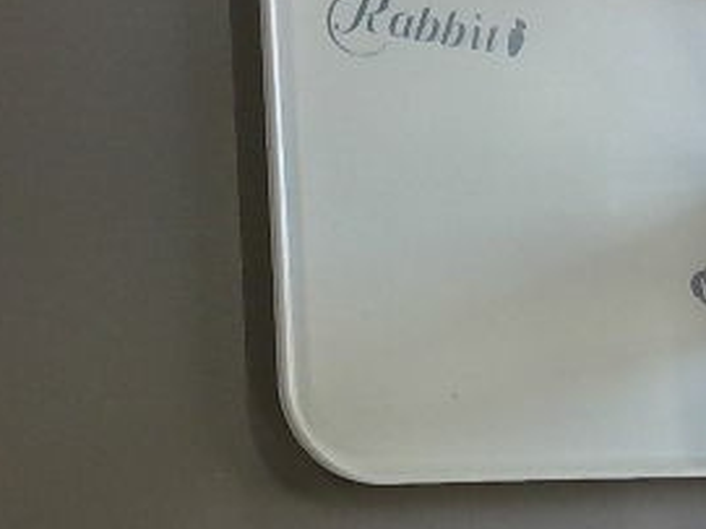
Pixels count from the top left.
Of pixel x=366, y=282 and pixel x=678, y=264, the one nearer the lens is pixel x=366, y=282.
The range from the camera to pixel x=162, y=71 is 41.7 centimetres.
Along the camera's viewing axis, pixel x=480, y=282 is 45.1 centimetres out.
